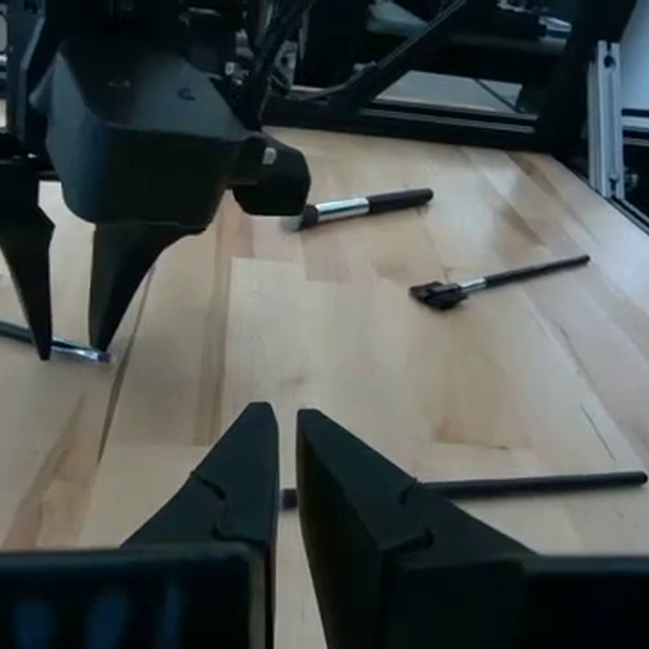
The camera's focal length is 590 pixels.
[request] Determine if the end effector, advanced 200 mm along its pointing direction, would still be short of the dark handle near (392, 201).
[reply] Yes
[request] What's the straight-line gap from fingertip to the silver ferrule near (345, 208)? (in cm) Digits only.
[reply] 32.4
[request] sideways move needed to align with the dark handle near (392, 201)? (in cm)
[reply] 10.1 to the right
